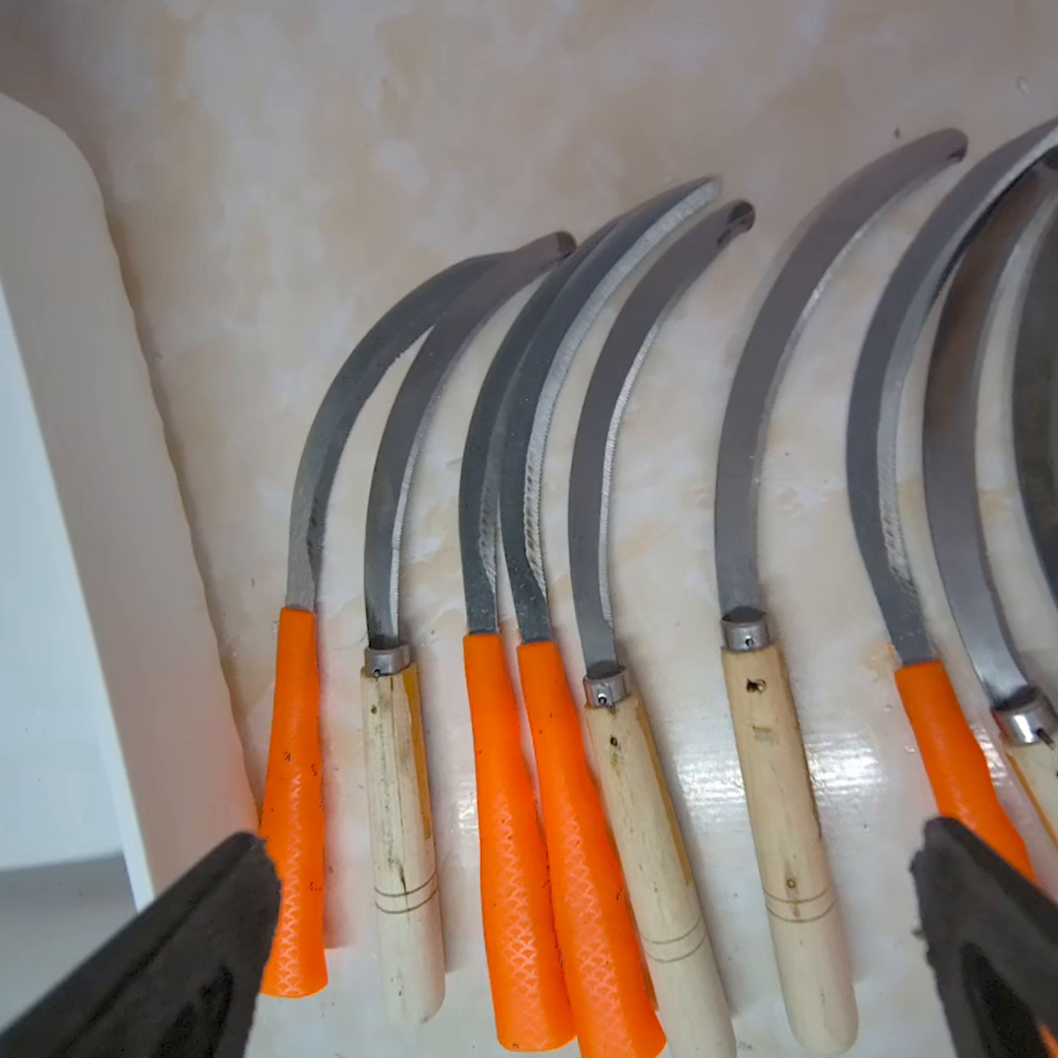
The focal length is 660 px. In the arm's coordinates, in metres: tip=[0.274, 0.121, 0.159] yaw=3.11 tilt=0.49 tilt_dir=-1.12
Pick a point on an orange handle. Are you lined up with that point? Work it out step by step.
Orange handle: pixel (516, 898)
Going straight down, the gripper lands at: (700, 626)
Gap right in the picture ≈ -0.066 m
Gap up in the picture ≈ -0.098 m
Picture right, in the arm's axes = (cos(yaw), sin(yaw)) = (cos(3.11), sin(3.11)) = (-1.000, 0.032)
Picture up, in the arm's axes = (-sin(yaw), cos(yaw)) = (-0.032, -1.000)
Move = gap right × picture right + gap up × picture up = -0.066 × (-1.000, 0.032) + (-0.098) × (-0.032, -1.000) = (0.069, 0.096) m
New position = tip + move = (0.274, 0.121) + (0.069, 0.096) = (0.343, 0.217) m
Length of the move = √(0.069² + 0.096²) = 0.118 m
Lined up (within 0.02 m)? 0.118 ≥ 0.02, so no
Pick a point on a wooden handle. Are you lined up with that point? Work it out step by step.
Wooden handle: pixel (793, 862)
Going straight down, the gripper lands at: (700, 626)
Gap right in the picture ≈ 0.033 m
Gap up in the picture ≈ -0.068 m
Picture right, in the arm's axes = (cos(yaw), sin(yaw)) = (cos(3.11), sin(3.11)) = (-1.000, 0.032)
Picture up, in the arm's axes = (-sin(yaw), cos(yaw)) = (-0.032, -1.000)
Move = gap right × picture right + gap up × picture up = 0.033 × (-1.000, 0.032) + (-0.068) × (-0.032, -1.000) = (-0.031, 0.069) m
New position = tip + move = (0.274, 0.121) + (-0.031, 0.069) = (0.243, 0.190) m
Length of the move = √((-0.031)² + 0.069²) = 0.076 m
Lined up (within 0.02 m)? 0.076 ≥ 0.02, so no
